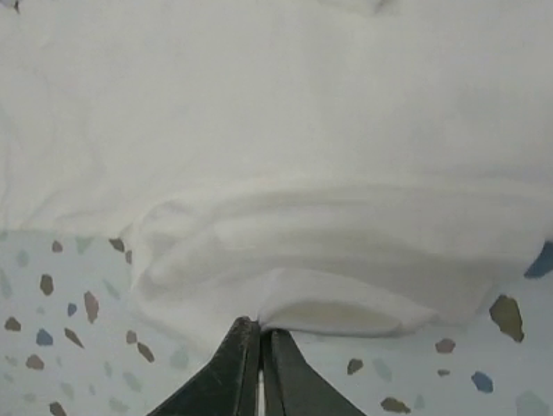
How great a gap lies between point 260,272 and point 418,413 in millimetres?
94

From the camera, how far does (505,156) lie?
0.644 ft

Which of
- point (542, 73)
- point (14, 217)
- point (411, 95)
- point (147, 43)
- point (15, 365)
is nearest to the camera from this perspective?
point (542, 73)

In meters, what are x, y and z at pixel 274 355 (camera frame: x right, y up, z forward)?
(0.000, -0.030, 0.109)

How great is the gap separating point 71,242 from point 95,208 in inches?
1.46

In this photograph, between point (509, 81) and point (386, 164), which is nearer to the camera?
point (509, 81)

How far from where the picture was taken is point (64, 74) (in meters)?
0.287

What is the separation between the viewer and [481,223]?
20.4 cm

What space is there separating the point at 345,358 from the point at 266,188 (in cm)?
8.5

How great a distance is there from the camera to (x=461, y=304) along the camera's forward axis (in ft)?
0.698

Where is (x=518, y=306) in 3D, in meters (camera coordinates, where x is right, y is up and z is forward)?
(0.091, -0.037, 0.204)

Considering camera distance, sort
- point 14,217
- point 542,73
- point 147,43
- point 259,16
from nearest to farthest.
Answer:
point 542,73 → point 259,16 → point 147,43 → point 14,217

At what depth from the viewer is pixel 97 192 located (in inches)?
11.49

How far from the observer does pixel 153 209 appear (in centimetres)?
27.5

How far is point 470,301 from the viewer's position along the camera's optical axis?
0.693ft

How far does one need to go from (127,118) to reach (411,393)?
18.6 centimetres

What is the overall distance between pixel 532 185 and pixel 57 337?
0.292 m

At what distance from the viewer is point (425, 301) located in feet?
0.717

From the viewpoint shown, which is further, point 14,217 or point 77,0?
point 14,217

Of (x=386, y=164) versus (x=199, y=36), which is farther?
(x=199, y=36)

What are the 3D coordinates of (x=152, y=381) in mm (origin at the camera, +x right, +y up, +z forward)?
(-73, -102, 311)

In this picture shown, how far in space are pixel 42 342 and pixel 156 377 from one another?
0.099m

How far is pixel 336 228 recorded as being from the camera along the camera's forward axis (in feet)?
0.748
